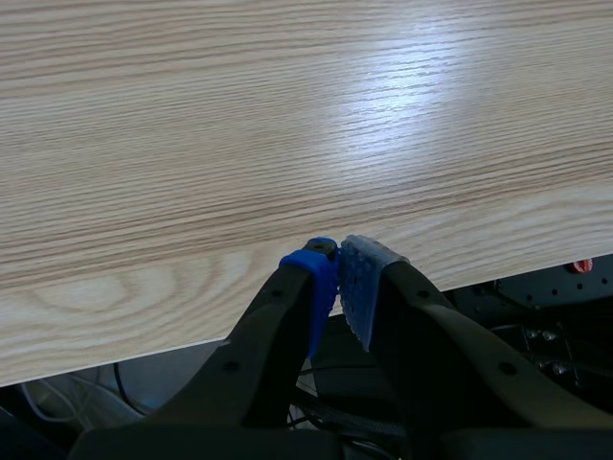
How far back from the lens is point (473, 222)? That's 0.173 meters.
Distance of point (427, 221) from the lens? Roughly 0.172 meters from the viewpoint.
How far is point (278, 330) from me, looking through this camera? I'd say 0.078 meters.
